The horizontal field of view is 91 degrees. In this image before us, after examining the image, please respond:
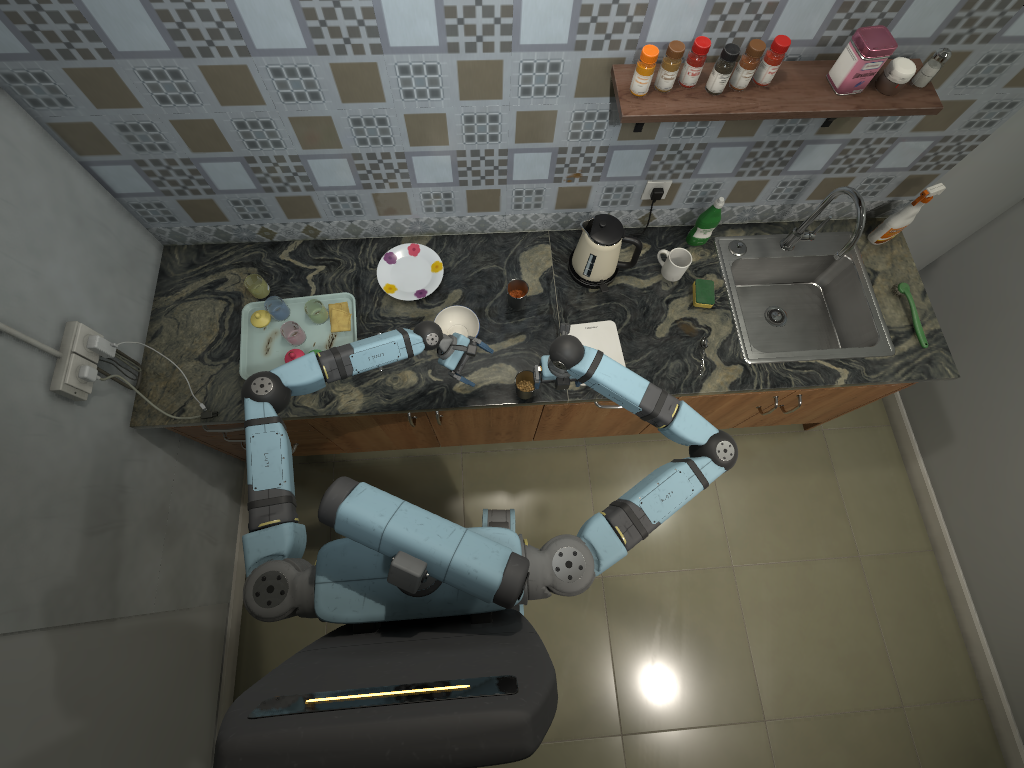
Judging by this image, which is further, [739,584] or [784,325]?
[739,584]

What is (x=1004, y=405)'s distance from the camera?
2.000 m

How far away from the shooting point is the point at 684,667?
2142 millimetres

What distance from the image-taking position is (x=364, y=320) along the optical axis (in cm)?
169.4

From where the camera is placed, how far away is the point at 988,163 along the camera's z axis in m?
1.693

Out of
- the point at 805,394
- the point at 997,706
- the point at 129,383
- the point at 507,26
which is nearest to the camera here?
the point at 507,26

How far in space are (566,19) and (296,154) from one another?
2.663ft

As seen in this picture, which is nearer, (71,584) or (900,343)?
(71,584)

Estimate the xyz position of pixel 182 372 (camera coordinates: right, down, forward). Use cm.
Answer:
(-102.3, -3.6, 156.3)

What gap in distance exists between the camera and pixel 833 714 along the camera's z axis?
2.103m

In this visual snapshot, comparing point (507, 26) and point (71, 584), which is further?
point (71, 584)

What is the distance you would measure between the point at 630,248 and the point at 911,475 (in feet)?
6.154

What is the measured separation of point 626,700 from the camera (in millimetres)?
2092

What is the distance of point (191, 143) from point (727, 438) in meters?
1.573

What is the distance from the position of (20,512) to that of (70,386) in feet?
1.043

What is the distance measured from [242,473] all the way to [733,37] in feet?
7.742

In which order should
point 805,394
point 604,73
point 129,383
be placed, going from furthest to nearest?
point 805,394, point 129,383, point 604,73

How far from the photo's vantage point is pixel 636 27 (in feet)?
3.805

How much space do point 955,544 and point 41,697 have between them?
3275mm

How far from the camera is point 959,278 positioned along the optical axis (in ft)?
7.075

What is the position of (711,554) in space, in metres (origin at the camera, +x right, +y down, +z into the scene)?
(0.913, 0.780, 2.303)

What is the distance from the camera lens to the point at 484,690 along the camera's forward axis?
1.998 feet

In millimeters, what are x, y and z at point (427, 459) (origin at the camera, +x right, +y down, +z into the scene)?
(-404, 361, 2405)
